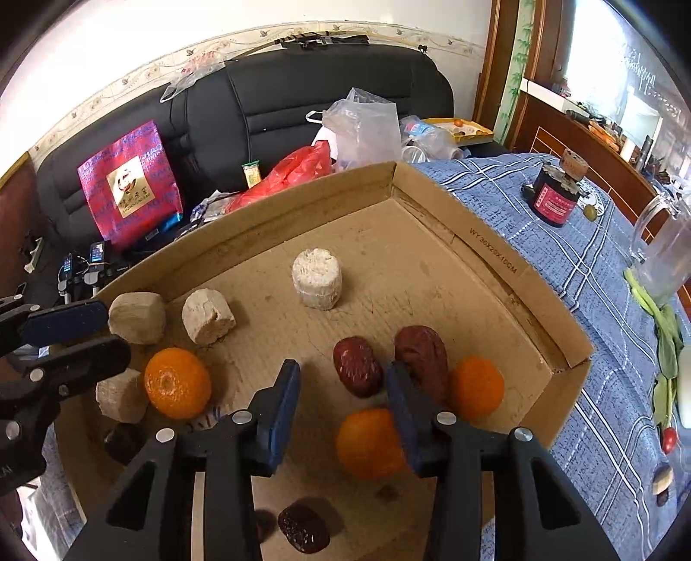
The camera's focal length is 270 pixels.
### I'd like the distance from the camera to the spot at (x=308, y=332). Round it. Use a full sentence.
Along the camera's viewing axis, the spot at (x=308, y=332) is 6 in out.

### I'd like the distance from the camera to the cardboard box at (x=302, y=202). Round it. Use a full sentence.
Along the camera's viewing axis, the cardboard box at (x=302, y=202) is 7 in out.

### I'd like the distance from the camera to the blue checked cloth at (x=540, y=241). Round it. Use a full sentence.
Along the camera's viewing axis, the blue checked cloth at (x=540, y=241) is 8 in out.

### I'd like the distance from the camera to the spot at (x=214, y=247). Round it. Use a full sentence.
Along the camera's viewing axis, the spot at (x=214, y=247) is 6 in out.

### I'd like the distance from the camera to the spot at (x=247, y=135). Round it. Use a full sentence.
Along the camera's viewing axis, the spot at (x=247, y=135) is 28 in out.

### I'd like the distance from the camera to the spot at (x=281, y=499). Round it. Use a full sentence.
Along the camera's viewing axis, the spot at (x=281, y=499) is 4 in out.

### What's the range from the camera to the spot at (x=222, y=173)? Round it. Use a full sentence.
The range from the camera to the spot at (x=222, y=173) is 29 in.

